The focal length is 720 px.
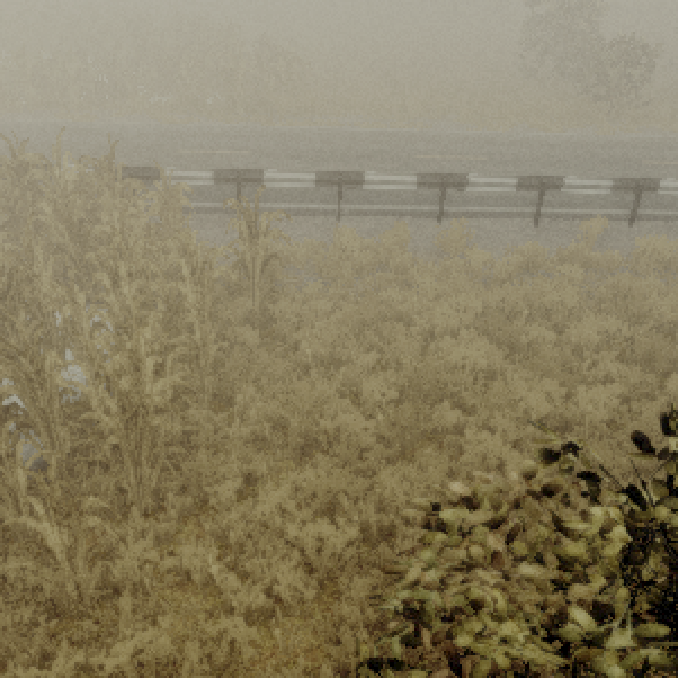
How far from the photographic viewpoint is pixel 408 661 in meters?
5.73

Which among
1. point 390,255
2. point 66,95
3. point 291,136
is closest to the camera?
point 390,255

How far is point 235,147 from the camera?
18.8 metres

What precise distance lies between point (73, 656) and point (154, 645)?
702mm

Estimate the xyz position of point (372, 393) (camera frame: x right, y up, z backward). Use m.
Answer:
(0.42, -0.71, -8.89)

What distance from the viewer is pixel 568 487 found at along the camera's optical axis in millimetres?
3828

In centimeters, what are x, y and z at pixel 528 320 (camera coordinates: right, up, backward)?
(302, 21, -1169)

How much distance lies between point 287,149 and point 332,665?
15271mm

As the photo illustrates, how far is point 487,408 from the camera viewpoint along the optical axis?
27.9 ft

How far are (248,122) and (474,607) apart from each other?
21.3 meters

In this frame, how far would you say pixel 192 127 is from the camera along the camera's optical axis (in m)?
21.0

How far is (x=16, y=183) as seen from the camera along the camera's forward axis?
40.1 ft

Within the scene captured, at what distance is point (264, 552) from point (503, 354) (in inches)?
191

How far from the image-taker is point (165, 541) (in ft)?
22.4

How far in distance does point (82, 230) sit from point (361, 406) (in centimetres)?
578

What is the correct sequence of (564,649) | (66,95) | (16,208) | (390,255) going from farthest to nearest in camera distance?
(66,95)
(390,255)
(16,208)
(564,649)

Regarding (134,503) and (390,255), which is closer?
(134,503)

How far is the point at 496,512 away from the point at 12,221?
10716 mm

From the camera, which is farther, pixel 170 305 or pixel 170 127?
pixel 170 127

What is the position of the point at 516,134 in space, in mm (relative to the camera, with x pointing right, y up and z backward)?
(5161, 5754, -22118)

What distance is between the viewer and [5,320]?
8.71 meters

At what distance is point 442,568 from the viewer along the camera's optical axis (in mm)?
3694
